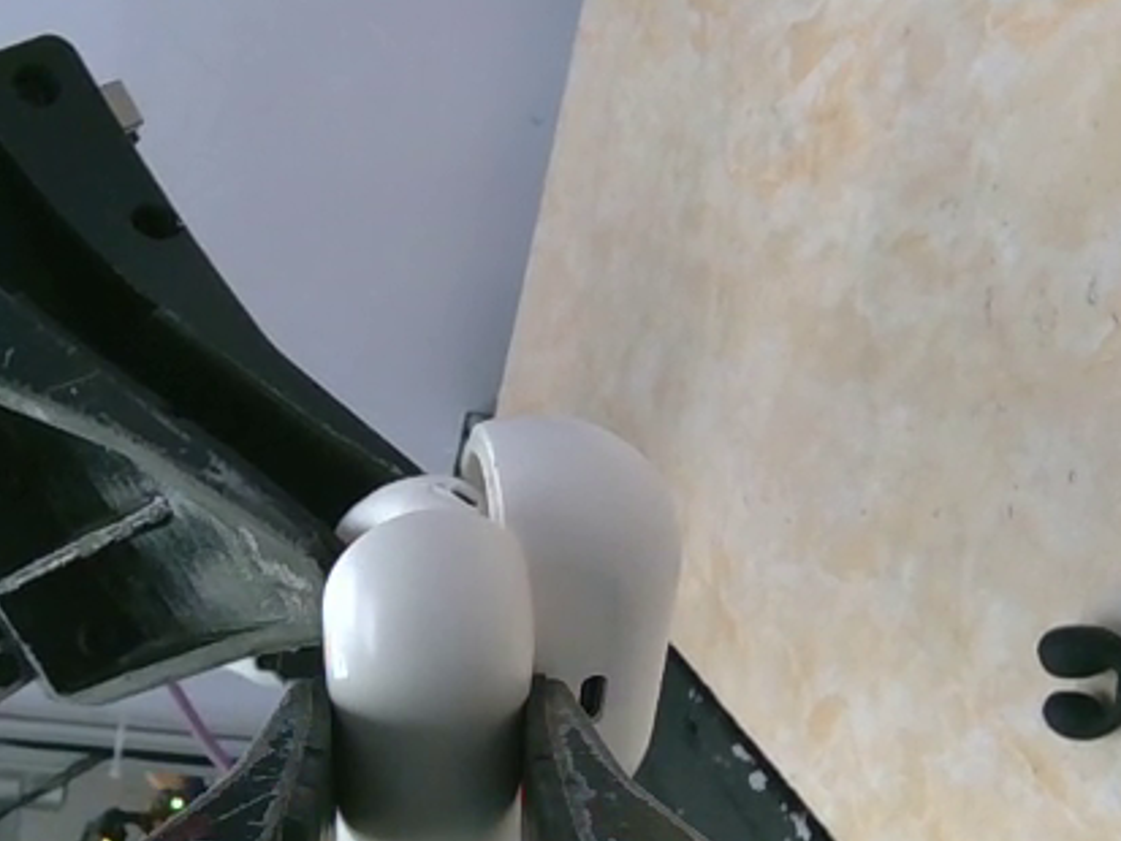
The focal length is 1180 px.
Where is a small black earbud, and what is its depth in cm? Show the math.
Location: (1084, 652)
Opposite edges: (1091, 628), (1091, 739)
Apparent span = 739 - 628 = 111 px
Real span: about 2.5 cm
Depth = focal length * real span / apparent span = 1180 * 2.5 / 111 = 26.6 cm
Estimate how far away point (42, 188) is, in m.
0.184
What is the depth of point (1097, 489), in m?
0.282
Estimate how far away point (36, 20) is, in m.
0.722
